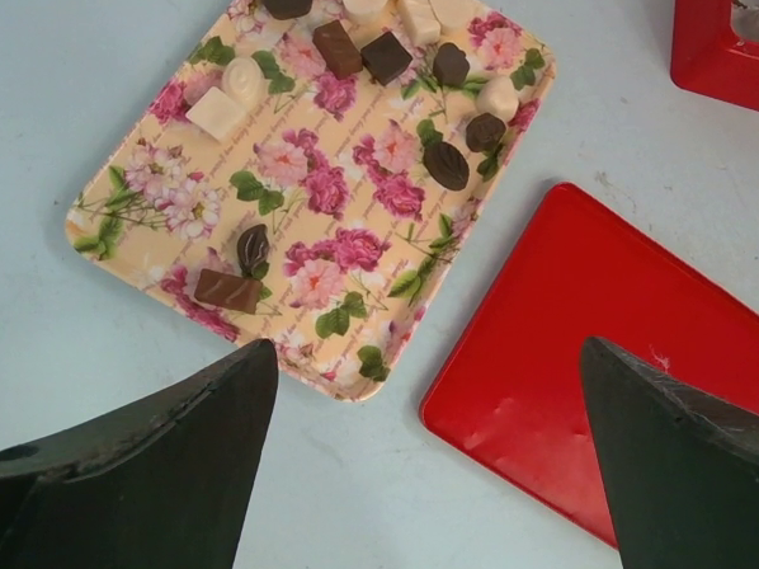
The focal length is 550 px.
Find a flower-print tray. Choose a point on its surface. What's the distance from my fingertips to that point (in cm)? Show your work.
Where the fingertips would meet: pixel (426, 347), depth: about 14.9 cm
Flower-print tray: pixel (317, 173), depth: about 36.3 cm
Forward = object depth - fingertip depth = 36.3 - 14.9 = 21.4 cm
Right of the fingertips: about -7.6 cm
Down from the fingertips: about -9.0 cm
Straight-line distance = sqrt(forward^2 + right^2 + down^2) = sqrt(21.4^2 + (-7.6)^2 + (-9.0)^2) = 24.4 cm
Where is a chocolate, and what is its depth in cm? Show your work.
Position in the image: (331, 40)
Opposite edges: (323, 25), (352, 74)
Apparent size = sqrt((352 - 323)^2 + (74 - 25)^2) = 57 px
True size: about 3.8 cm
Distance from the camera = focal length * true size / apparent size = 550 * 3.8 / 57 = 36.7 cm
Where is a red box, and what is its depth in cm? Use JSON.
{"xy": [746, 74], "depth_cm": 40.9}
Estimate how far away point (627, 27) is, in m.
0.442
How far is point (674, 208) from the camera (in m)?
0.419
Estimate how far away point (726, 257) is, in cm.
42.1
